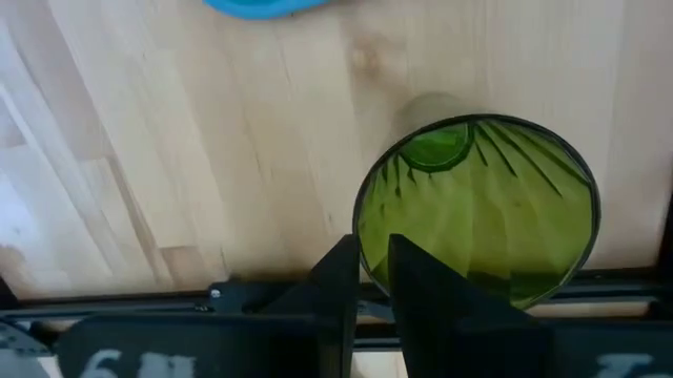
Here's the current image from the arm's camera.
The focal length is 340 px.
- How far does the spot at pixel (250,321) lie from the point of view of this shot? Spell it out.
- thirty-five millimetres
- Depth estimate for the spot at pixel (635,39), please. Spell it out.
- two hundred thirty-seven millimetres
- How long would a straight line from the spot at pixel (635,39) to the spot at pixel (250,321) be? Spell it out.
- three hundred twenty millimetres
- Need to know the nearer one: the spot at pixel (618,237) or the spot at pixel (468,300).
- the spot at pixel (468,300)
